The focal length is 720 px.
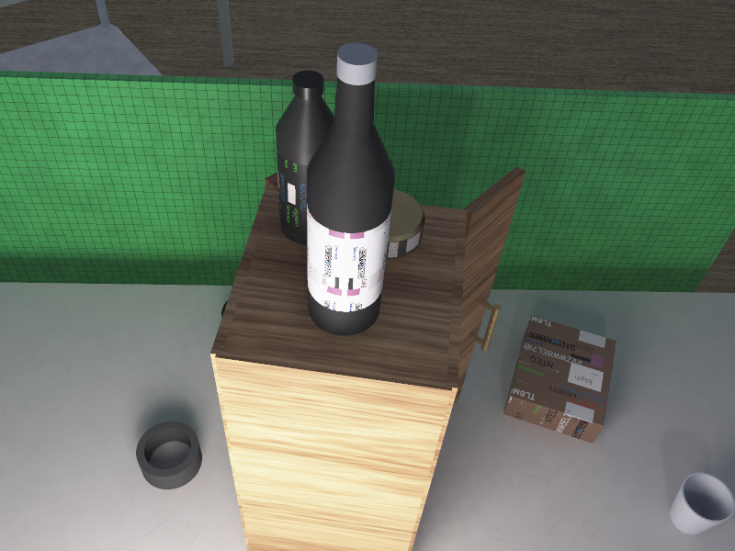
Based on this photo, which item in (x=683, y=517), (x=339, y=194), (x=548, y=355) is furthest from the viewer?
(x=548, y=355)

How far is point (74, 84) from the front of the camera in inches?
50.34

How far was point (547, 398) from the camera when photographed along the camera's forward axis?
4.218 ft

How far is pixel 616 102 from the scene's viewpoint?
134.3 cm

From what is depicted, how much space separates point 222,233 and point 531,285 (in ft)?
2.434

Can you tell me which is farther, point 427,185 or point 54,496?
point 427,185

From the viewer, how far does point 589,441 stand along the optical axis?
1300 mm

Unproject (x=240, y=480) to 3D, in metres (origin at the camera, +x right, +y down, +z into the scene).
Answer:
(-0.162, 0.261, 0.916)

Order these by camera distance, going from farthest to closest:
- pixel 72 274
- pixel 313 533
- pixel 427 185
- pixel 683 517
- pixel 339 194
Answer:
pixel 72 274 > pixel 427 185 > pixel 683 517 > pixel 313 533 > pixel 339 194

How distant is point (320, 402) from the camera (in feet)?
2.451

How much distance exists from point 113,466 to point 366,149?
0.883 m

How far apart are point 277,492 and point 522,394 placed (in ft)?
1.759

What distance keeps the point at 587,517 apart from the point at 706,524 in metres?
0.183

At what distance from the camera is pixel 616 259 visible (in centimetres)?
167.9

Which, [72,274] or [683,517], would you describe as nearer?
[683,517]

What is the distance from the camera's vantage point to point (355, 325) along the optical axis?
724mm

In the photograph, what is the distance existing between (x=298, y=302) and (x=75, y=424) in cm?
71.3

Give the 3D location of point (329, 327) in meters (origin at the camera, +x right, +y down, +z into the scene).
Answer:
(-0.039, 0.053, 0.728)

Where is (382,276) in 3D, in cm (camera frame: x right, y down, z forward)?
(1.5, 0.1, 70.4)

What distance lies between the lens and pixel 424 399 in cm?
71.7

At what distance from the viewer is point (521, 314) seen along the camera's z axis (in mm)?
1489

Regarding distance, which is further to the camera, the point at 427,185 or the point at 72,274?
the point at 72,274

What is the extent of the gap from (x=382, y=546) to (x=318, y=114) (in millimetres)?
634
